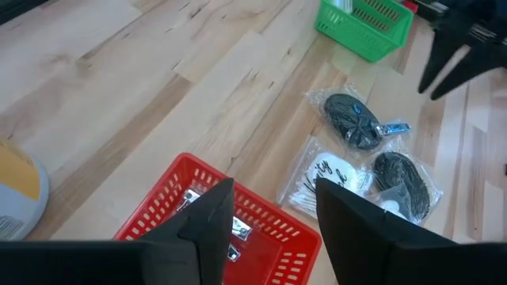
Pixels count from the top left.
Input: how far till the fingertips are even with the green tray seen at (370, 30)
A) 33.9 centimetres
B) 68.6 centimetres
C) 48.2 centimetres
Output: A
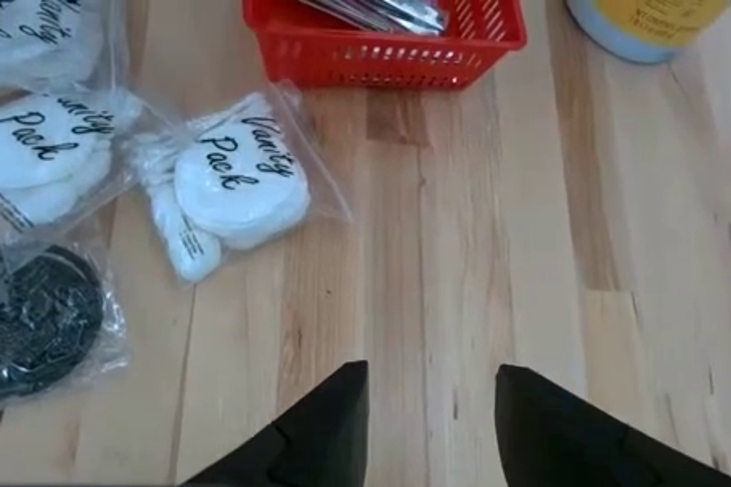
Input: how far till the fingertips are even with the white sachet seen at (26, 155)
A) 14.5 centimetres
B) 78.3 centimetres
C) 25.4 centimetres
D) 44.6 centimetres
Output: A
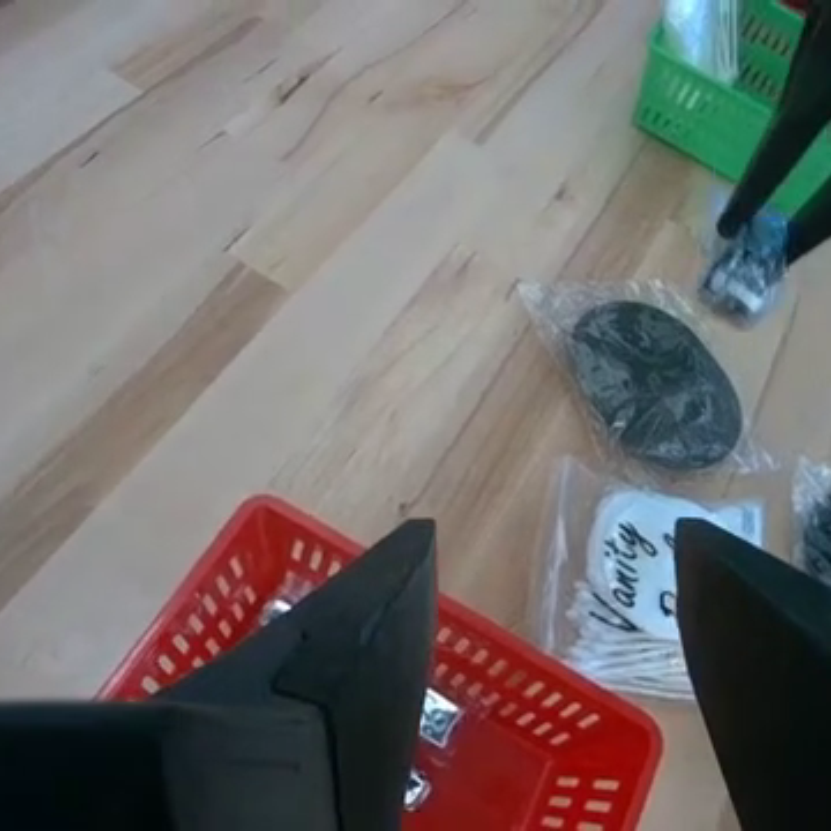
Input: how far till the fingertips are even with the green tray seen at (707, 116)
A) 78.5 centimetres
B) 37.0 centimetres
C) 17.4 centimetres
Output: B
